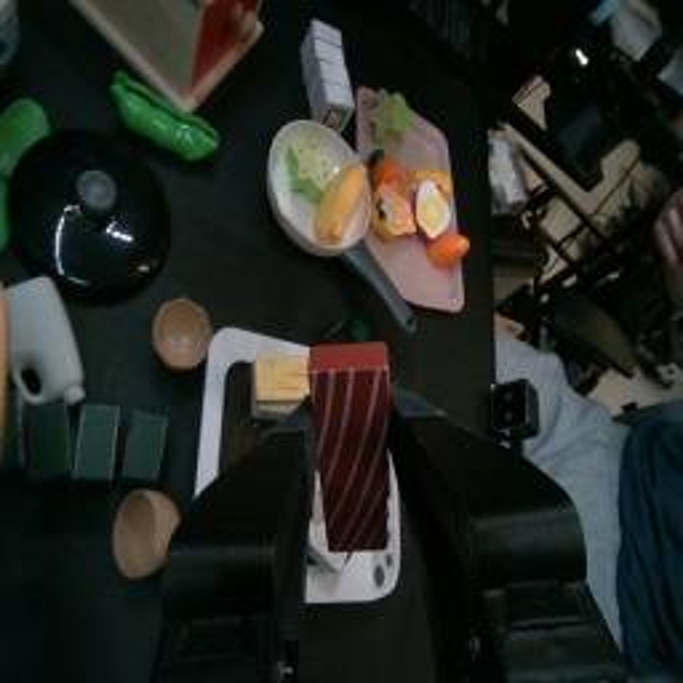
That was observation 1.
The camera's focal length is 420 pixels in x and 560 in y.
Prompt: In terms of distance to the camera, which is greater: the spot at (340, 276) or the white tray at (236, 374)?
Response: The spot at (340, 276).

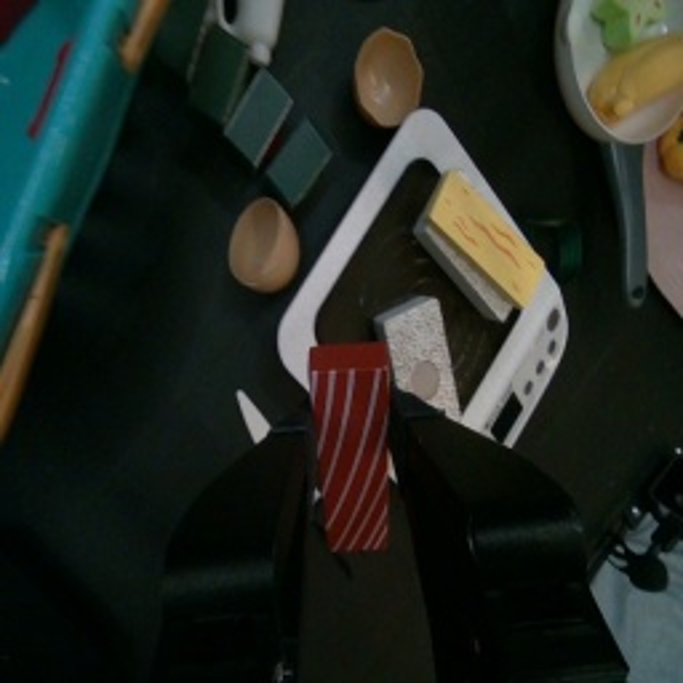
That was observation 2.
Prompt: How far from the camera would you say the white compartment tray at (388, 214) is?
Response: 26.1 cm.

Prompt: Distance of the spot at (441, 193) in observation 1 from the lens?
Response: 51.4 cm.

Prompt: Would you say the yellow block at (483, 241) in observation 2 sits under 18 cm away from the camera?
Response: No.

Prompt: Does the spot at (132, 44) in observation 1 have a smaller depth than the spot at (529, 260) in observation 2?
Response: No.

